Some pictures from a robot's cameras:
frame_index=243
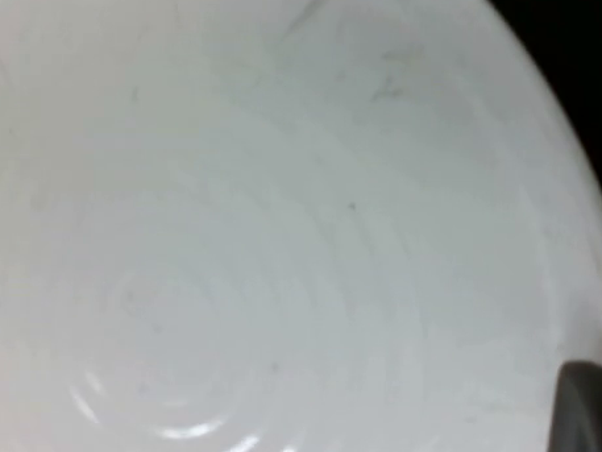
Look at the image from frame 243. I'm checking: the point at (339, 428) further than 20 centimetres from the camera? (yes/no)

no

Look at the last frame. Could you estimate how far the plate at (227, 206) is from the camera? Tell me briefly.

Roughly 16.1 centimetres.

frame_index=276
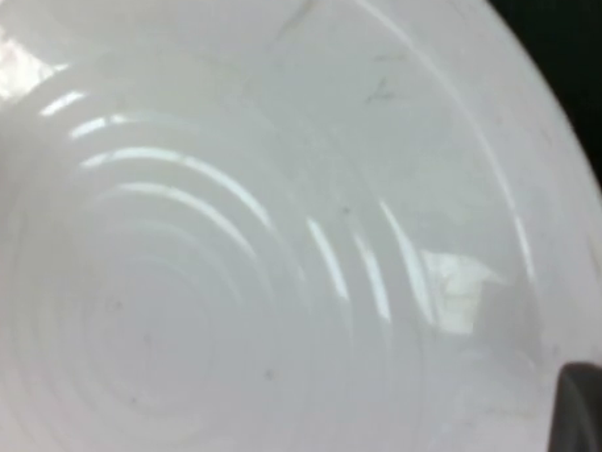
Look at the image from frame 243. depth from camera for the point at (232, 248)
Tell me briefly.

It's 16.1 centimetres away.

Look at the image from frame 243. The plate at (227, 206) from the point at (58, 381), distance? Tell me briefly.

Estimated: 6.2 centimetres.

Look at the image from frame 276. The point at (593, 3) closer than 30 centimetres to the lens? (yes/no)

no

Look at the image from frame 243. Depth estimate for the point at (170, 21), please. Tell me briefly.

Approximately 16.4 centimetres.

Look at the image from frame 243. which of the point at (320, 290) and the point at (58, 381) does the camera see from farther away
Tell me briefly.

I think the point at (58, 381).

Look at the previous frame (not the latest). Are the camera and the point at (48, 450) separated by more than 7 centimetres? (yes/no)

yes

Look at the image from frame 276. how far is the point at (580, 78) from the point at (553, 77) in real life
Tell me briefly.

The distance is about 1.6 centimetres.

